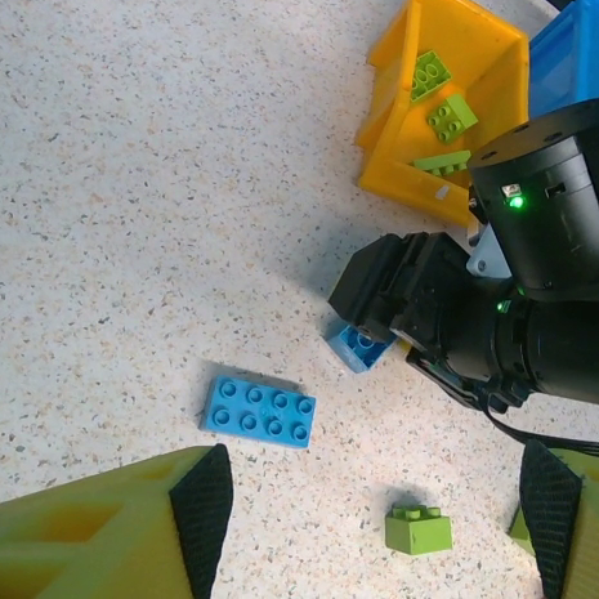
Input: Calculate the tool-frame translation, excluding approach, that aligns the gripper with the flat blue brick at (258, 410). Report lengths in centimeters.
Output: left 7.2, then down 12.7
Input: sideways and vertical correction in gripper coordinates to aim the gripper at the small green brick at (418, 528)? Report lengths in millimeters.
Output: right 25, then down 202
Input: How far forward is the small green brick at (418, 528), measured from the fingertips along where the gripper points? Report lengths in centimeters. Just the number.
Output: 14.3
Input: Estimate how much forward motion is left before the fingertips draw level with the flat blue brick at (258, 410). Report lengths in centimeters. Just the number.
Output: 16.5
